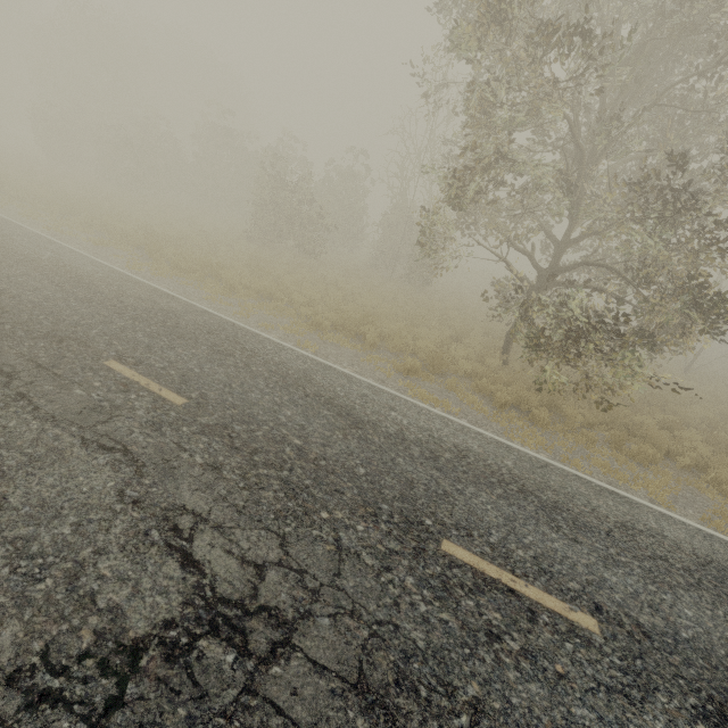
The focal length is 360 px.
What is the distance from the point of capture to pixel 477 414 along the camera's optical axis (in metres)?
8.52

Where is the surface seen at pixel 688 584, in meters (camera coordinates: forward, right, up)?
(4.92, 4.39, -2.98)

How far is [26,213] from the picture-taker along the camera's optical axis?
44.5ft

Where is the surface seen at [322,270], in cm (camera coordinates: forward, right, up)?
(1878, -214, 484)

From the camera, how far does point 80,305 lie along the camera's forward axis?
7.45 meters

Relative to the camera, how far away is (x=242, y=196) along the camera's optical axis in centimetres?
2947

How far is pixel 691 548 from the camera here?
226 inches

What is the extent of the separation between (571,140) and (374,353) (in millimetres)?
7380

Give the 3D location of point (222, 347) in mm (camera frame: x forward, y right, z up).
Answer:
(7562, -2942, 343)

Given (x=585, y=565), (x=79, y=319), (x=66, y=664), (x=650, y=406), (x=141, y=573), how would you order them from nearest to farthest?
1. (x=66, y=664)
2. (x=141, y=573)
3. (x=585, y=565)
4. (x=79, y=319)
5. (x=650, y=406)

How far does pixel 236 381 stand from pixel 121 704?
4.50 meters

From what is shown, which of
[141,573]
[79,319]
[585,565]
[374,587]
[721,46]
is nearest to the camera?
[141,573]

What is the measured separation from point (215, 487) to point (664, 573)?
6.05 meters

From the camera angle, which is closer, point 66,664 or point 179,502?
point 66,664

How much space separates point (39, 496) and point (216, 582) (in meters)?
1.98

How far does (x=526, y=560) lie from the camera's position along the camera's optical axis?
4477 millimetres

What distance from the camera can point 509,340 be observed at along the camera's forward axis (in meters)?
12.7

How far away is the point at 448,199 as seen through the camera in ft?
27.8

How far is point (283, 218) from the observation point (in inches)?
796

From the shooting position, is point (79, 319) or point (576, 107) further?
point (576, 107)

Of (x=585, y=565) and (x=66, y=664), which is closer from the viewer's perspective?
(x=66, y=664)
